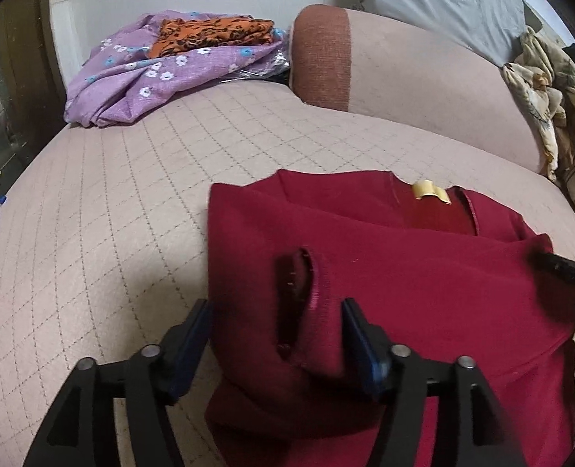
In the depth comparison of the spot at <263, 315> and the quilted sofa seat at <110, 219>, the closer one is the spot at <263, 315>.
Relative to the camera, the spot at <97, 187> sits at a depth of twenty centimetres.
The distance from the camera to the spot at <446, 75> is thirty-one centimetres.
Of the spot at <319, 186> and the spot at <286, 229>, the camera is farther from the spot at <319, 186>.
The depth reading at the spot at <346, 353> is nine centimetres.
